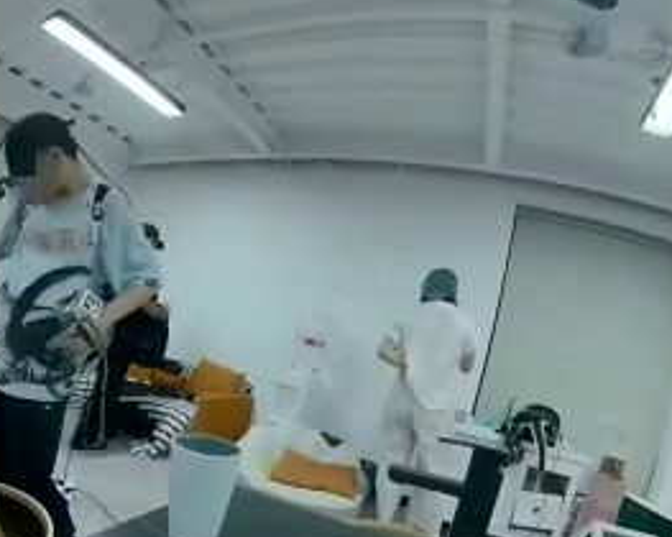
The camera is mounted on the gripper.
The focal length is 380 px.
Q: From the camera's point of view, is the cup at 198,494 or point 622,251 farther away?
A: Point 622,251.
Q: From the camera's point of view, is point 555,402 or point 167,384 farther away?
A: Point 167,384.
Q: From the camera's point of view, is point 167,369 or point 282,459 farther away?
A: Point 167,369.
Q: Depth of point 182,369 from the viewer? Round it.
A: 3.4 meters.
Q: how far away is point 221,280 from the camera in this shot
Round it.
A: 3.7 meters.
